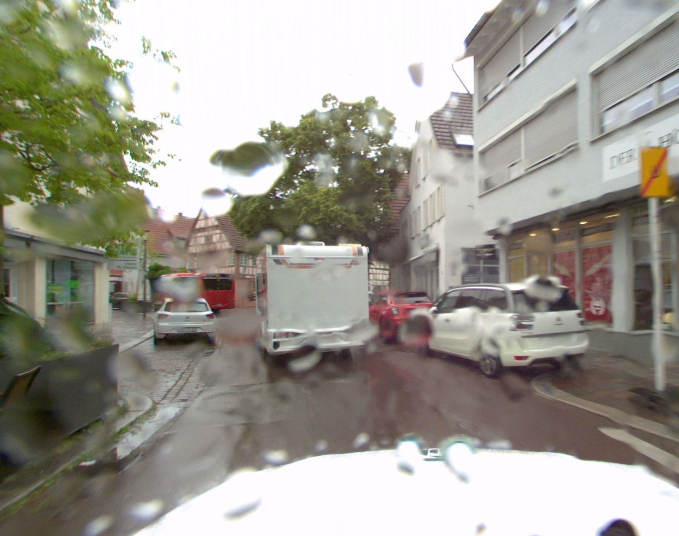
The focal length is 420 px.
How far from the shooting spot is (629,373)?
19.5ft

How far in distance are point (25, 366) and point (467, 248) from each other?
1509 cm

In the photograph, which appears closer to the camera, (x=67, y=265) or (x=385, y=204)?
(x=67, y=265)

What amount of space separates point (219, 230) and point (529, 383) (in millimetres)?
41859

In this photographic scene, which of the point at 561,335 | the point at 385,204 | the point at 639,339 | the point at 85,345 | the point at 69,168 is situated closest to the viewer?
the point at 69,168

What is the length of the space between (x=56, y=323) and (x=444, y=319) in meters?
6.10

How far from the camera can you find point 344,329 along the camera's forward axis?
9.27 meters

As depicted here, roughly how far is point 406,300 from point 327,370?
3.89 m

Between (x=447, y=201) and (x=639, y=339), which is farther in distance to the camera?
(x=447, y=201)

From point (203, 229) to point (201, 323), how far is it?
3423cm

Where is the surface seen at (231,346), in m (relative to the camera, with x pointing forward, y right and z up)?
(13.75, -3.11, -2.41)

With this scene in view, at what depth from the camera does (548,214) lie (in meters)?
9.55

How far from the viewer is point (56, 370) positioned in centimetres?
479

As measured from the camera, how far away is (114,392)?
6.16 meters

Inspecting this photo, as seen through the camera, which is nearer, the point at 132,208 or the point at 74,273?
the point at 132,208

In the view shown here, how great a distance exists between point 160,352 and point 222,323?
183 centimetres

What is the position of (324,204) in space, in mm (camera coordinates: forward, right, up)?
(19698, -418, 2810)

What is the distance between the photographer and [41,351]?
5032 millimetres

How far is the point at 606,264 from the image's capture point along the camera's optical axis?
376 inches

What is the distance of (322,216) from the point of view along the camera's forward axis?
1976 centimetres

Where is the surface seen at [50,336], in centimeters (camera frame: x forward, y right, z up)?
(544, -307, -77)

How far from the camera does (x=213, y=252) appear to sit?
150ft

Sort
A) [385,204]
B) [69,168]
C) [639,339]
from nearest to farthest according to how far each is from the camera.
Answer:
[69,168], [639,339], [385,204]
